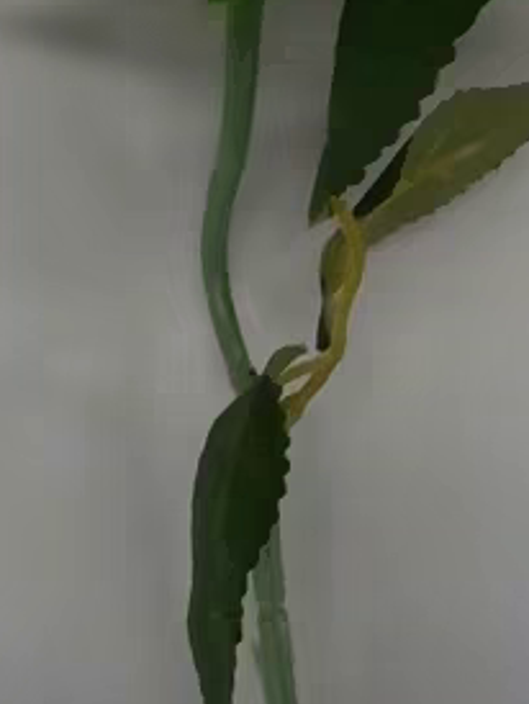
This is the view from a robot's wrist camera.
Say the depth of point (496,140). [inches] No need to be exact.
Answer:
7 inches
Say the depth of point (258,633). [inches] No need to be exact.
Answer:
8 inches
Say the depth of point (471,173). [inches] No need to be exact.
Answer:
7 inches
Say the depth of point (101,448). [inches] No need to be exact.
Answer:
7 inches
